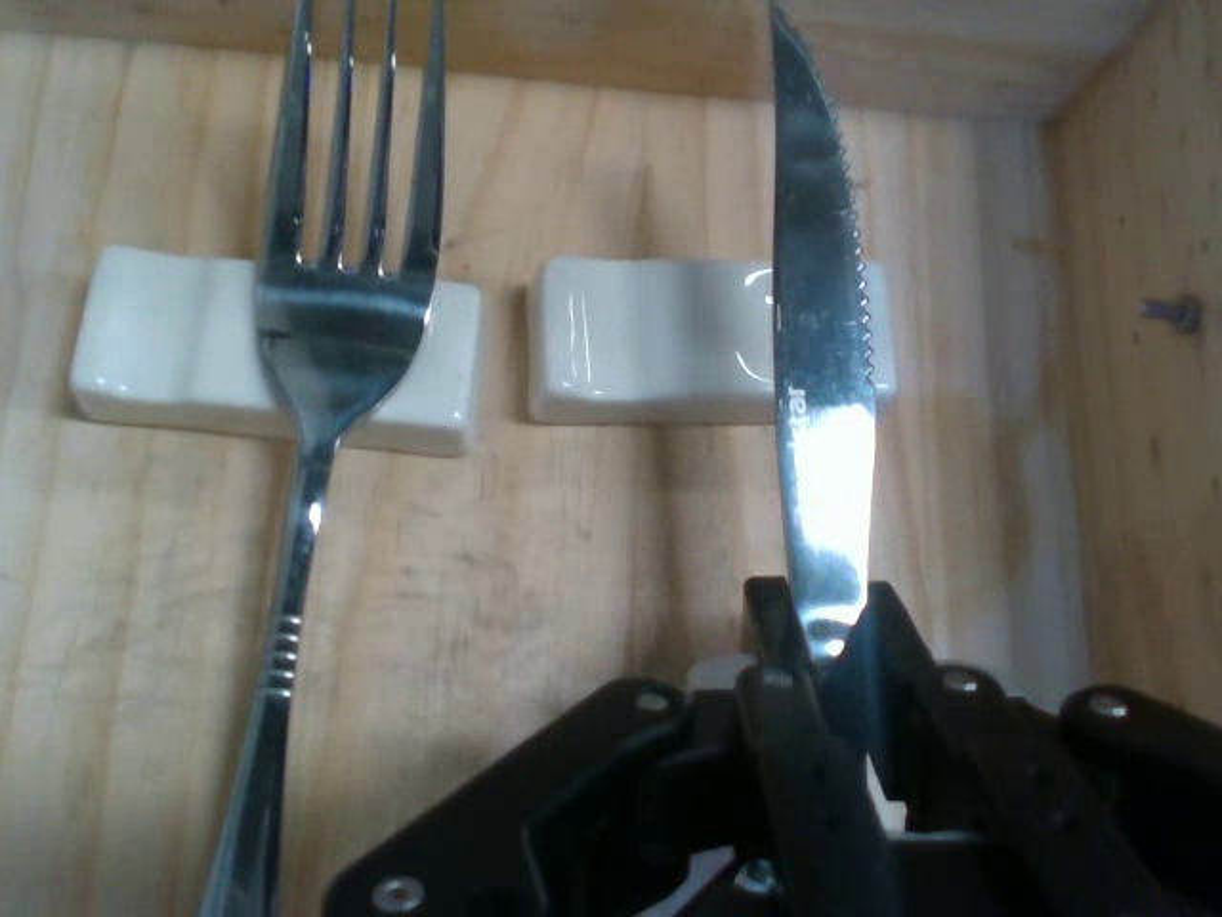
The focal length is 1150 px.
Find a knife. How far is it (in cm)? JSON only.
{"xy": [821, 323], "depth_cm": 17.3}
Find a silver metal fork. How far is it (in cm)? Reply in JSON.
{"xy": [340, 325], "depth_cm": 21.5}
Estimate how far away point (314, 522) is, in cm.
21.1
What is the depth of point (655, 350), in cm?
23.1
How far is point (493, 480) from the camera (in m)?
0.23
